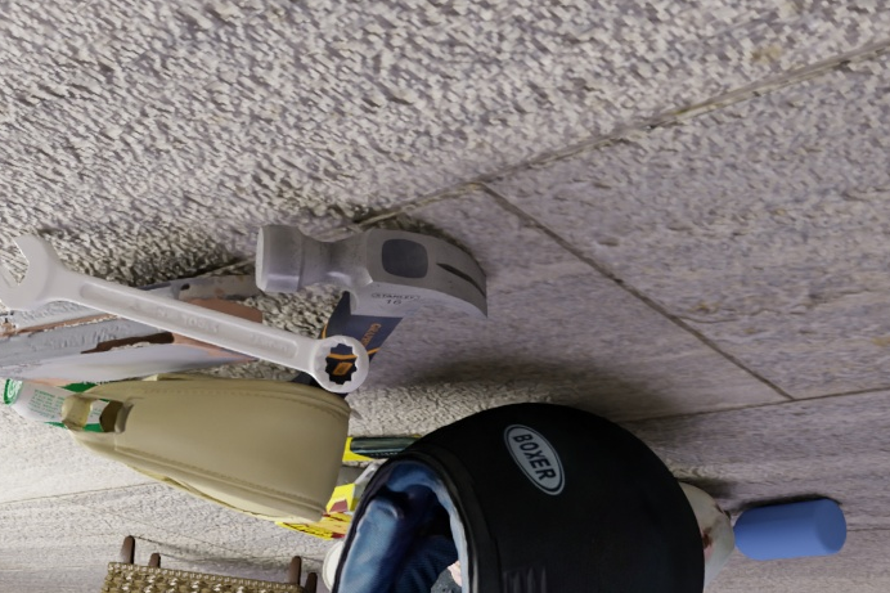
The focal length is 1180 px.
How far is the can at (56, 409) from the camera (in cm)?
95.8
